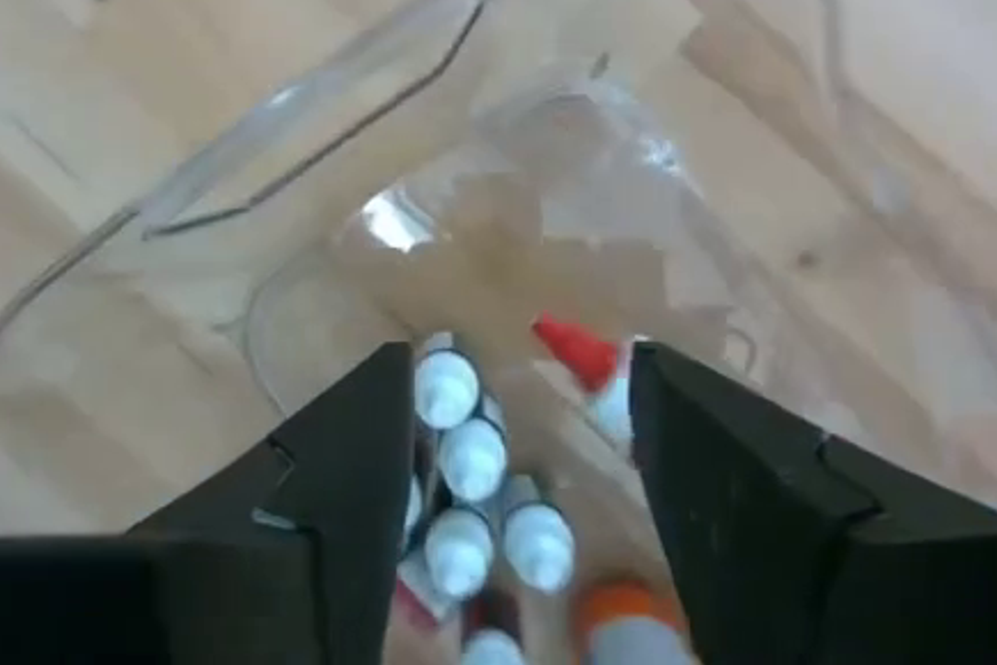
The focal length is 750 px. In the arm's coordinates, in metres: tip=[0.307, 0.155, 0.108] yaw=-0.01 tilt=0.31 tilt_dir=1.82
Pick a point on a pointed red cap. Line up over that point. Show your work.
Pointed red cap: pixel (585, 351)
Where the gripper would land: (533, 289)
Error right in the image ≈ 0.014 m
Error up in the image ≈ -0.015 m
Image right, in the arm's axes = (cos(yaw), sin(yaw)) = (cos(-0.01), sin(-0.01)) = (1.000, -0.010)
Image up, in the arm's axes = (-sin(yaw), cos(yaw)) = (0.010, 1.000)
Move = error right × image right + error up × image up = 0.014 × (1.000, -0.010) + (-0.015) × (0.010, 1.000) = (0.014, -0.015) m
Goal = tip + move = (0.307, 0.155) + (0.014, -0.015) = (0.321, 0.140) m
Distance to move = √(0.014² + (-0.015)²) = 0.021 m
Lined up before moving (within 0.02 m)? 0.021 ≥ 0.02, so no
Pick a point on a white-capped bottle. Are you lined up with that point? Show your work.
White-capped bottle: pixel (539, 542)
Where the gripper would land: (533, 289)
Error right in the image ≈ 0.002 m
Error up in the image ≈ -0.060 m
Image right, in the arm's axes = (cos(yaw), sin(yaw)) = (cos(-0.01), sin(-0.01)) = (1.000, -0.010)
Image up, in the arm's axes = (-sin(yaw), cos(yaw)) = (0.010, 1.000)
Move = error right × image right + error up × image up = 0.002 × (1.000, -0.010) + (-0.060) × (0.010, 1.000) = (0.001, -0.060) m
Goal = tip + move = (0.307, 0.155) + (0.001, -0.060) = (0.308, 0.095) m
Distance to move = √(0.001² + (-0.060)²) = 0.060 m
Lined up (within 0.02 m)? 0.060 ≥ 0.02, so no
